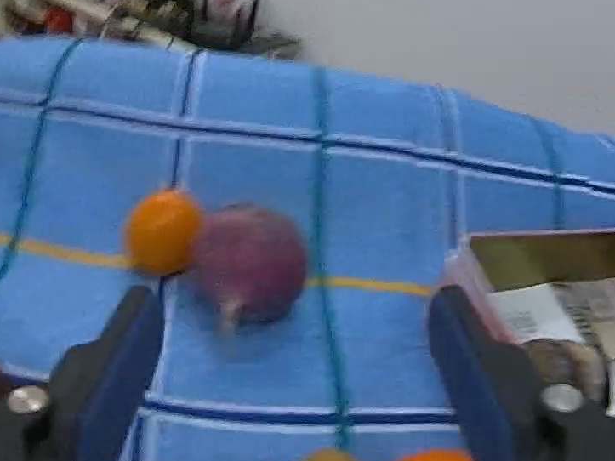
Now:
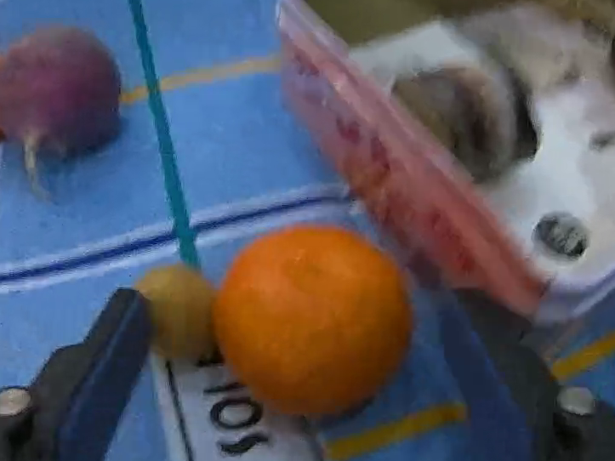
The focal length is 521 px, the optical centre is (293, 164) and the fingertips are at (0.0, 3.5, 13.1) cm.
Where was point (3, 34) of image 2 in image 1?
[196, 175]
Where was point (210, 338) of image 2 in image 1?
out of view
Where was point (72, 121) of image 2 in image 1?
[265, 298]
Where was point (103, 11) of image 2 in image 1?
[288, 189]
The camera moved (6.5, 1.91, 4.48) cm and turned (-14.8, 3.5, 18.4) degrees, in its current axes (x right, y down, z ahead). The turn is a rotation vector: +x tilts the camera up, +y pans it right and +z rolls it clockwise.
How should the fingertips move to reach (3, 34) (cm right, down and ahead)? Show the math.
In image 1: (196, 175)
Lens distortion: too large to triangulate
Estimated depth ≈ 21.8 cm
Right of the camera ≈ -14.0 cm
Down from the camera ≈ -6.3 cm
From the fingertips = (right, down, depth) - fingertips = (-14.0, -6.3, 21.8) - (0.0, 3.5, 13.1) = (-14.0, -9.8, 8.7) cm
Would closing now pinch that exact spot? no
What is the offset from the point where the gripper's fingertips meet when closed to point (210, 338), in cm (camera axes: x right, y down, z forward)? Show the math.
In image 1: out of view, so can't triangulate
Estimated depth ≈ 12.2 cm
Right of the camera ≈ -2.0 cm
Down from the camera ≈ 4.3 cm
From the fingertips = (right, down, depth) - fingertips = (-2.0, 4.3, 12.2) - (0.0, 3.5, 13.1) = (-2.0, 0.8, -0.9) cm
Would closing now pinch that exact spot? maybe
